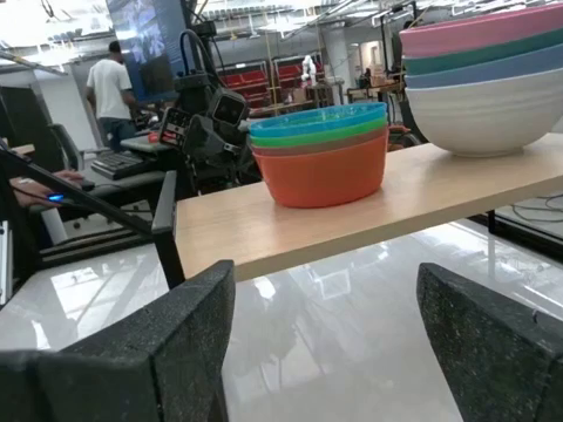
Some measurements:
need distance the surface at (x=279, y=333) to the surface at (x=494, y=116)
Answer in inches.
11.7 in.
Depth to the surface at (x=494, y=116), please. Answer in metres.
0.325 m.
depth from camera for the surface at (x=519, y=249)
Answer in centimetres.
48.2 cm.
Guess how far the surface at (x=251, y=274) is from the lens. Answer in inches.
9.6 in.
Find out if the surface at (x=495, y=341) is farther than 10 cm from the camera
No.
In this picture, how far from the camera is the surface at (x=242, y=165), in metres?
0.612 m.
